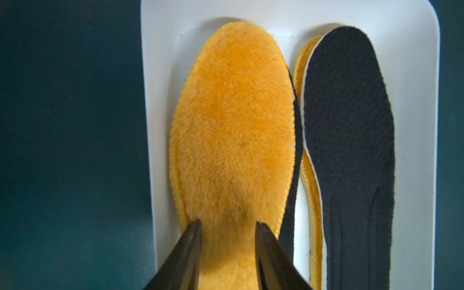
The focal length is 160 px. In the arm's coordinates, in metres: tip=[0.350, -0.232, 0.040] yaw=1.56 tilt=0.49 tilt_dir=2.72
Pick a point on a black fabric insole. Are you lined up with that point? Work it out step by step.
Black fabric insole: pixel (347, 111)
Where the gripper would land: (230, 233)
Error right in the image ≈ 0.091 m
Error up in the image ≈ 0.071 m
Image right, in the arm's axes = (cos(yaw), sin(yaw)) = (cos(1.56), sin(1.56)) = (0.011, 1.000)
Image up, in the arm's axes = (-sin(yaw), cos(yaw)) = (-1.000, 0.011)
Move = error right × image right + error up × image up = 0.091 × (0.011, 1.000) + 0.071 × (-1.000, 0.011) = (-0.070, 0.092) m
Target = tip + move = (0.350, -0.232) + (-0.070, 0.092) = (0.280, -0.140) m
Length of the move = √((-0.070)² + 0.092²) = 0.116 m
Lined up (within 0.02 m)? 0.116 ≥ 0.02, so no
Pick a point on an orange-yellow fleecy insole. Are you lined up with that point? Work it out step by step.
Orange-yellow fleecy insole: pixel (232, 140)
Where the gripper would land: (230, 233)
Error right in the image ≈ 0.002 m
Error up in the image ≈ 0.051 m
Image right, in the arm's axes = (cos(yaw), sin(yaw)) = (cos(1.56), sin(1.56)) = (0.011, 1.000)
Image up, in the arm's axes = (-sin(yaw), cos(yaw)) = (-1.000, 0.011)
Move = error right × image right + error up × image up = 0.002 × (0.011, 1.000) + 0.051 × (-1.000, 0.011) = (-0.051, 0.003) m
Target = tip + move = (0.350, -0.232) + (-0.051, 0.003) = (0.299, -0.229) m
Length of the move = √((-0.051)² + 0.003²) = 0.051 m
Lined up (within 0.02 m)? 0.051 ≥ 0.02, so no
